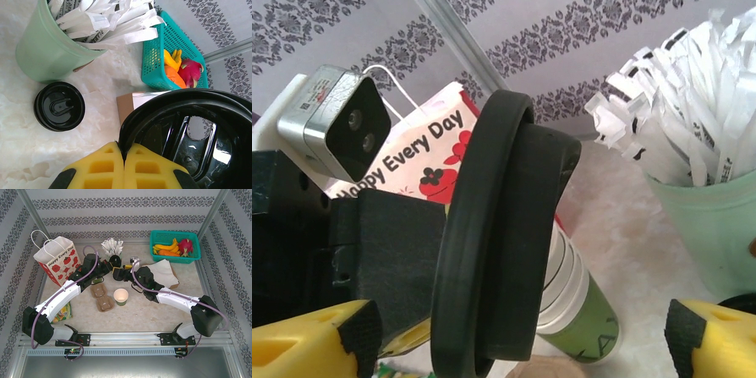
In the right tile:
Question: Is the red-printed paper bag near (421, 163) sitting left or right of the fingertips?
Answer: Confirmed: left.

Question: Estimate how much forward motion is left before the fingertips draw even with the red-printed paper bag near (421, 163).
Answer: 0.31 metres.

